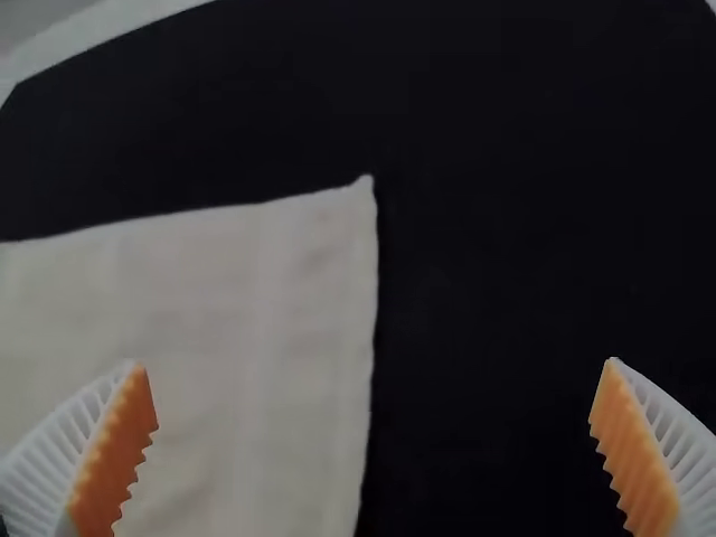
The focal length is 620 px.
The point at <252, 55> is further than the point at <212, 459> by how much?
A) 0.03 metres
B) 0.07 metres
C) 0.26 metres
D) 0.13 metres
C
Does the point at <41, 103> appear closer to the camera than the point at <553, 64> in this picture?
A) No
B) Yes
A
Distance from camera: which is greater, the point at <150, 510> or the point at <535, 122>?
A) the point at <535, 122>
B) the point at <150, 510>
A
Please determine how far apart the point at <625, 71> and the point at <212, 459> are.
A) 0.84 metres
B) 0.42 metres
C) 1.69 metres
D) 0.21 metres
B
Compute the norm of the vector from the point at <150, 510> to the point at <252, 55>.
A) 0.47 metres
B) 0.13 metres
C) 0.24 metres
A
Can you tell how far the point at <625, 71> is from the camera?
A) 0.43 metres
B) 0.63 metres
A
